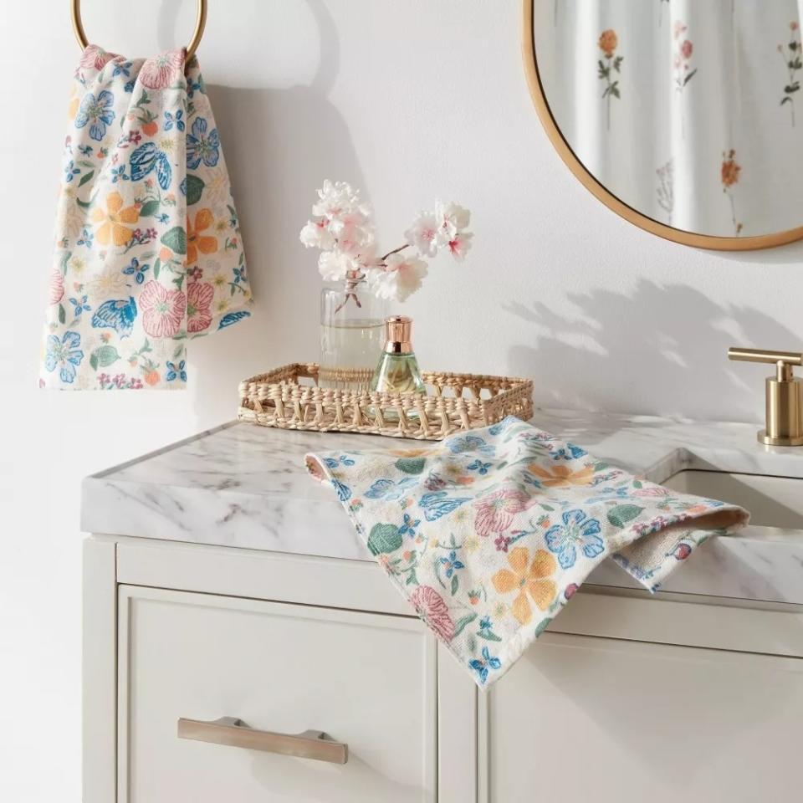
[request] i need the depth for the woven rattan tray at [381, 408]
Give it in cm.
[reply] 159.5 cm
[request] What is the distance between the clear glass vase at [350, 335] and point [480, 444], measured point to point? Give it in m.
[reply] 0.253 m
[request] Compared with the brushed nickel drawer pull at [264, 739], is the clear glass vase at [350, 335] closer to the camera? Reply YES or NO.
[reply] NO
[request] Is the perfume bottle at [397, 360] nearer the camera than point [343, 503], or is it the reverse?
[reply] point [343, 503]
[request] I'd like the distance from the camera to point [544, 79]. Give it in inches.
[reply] 66.9 in
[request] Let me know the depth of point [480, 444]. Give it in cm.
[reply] 148.6 cm
